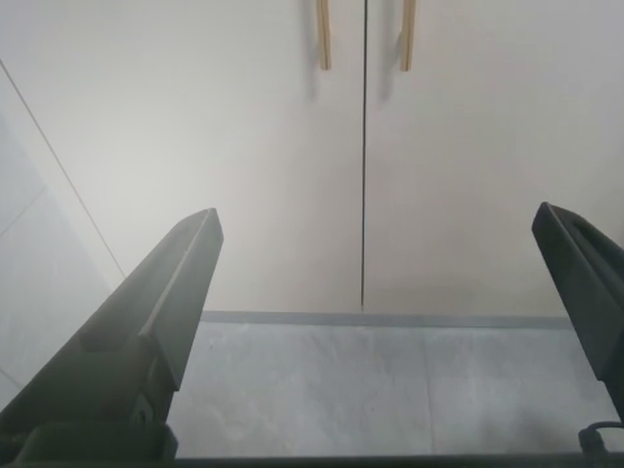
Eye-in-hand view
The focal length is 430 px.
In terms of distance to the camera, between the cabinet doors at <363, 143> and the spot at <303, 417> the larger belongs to the spot at <303, 417>.
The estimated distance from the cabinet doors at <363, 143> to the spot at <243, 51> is 16.6 centimetres.
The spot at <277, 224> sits 60.2 centimetres from the camera.
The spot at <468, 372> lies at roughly 73.8 centimetres from the camera.
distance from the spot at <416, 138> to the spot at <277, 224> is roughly 22.6 centimetres
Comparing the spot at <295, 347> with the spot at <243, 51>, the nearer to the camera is the spot at <243, 51>.
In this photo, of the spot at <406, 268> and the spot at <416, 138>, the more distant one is the spot at <406, 268>.
